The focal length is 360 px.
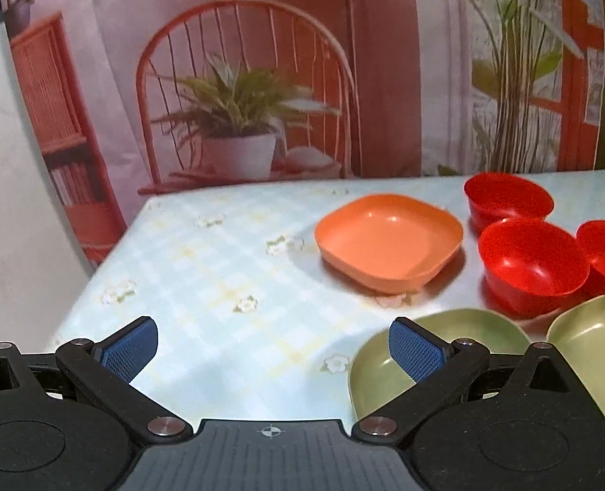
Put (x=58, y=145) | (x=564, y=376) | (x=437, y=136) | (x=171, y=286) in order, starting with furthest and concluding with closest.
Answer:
1. (x=58, y=145)
2. (x=437, y=136)
3. (x=171, y=286)
4. (x=564, y=376)

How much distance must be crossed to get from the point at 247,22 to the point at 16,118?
713mm

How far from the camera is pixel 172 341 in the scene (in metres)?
0.324

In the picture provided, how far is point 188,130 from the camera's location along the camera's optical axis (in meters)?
0.643

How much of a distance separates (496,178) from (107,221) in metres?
0.826

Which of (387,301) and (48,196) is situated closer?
(387,301)

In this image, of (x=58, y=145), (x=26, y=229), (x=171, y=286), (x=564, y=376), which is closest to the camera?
(x=564, y=376)

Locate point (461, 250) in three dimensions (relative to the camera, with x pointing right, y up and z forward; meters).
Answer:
(0.184, -0.007, 0.389)

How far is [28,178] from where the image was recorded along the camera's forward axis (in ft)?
2.563

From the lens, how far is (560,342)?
0.785 feet

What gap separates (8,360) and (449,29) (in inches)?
25.55

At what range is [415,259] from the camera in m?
0.382

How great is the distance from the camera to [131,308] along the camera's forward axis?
0.366m

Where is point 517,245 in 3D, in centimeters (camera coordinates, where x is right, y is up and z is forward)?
(23.0, -0.1, 33.5)

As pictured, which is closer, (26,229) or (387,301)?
(387,301)

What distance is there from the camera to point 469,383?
0.079 metres

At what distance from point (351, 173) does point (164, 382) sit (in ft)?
1.663

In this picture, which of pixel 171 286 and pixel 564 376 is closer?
pixel 564 376

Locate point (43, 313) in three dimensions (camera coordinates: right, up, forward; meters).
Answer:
(-0.796, -0.220, 0.892)

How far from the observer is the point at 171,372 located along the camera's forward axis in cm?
29.2

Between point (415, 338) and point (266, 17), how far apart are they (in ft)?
1.866

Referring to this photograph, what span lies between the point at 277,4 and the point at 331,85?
0.554 ft

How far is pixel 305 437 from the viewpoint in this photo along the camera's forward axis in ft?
0.192
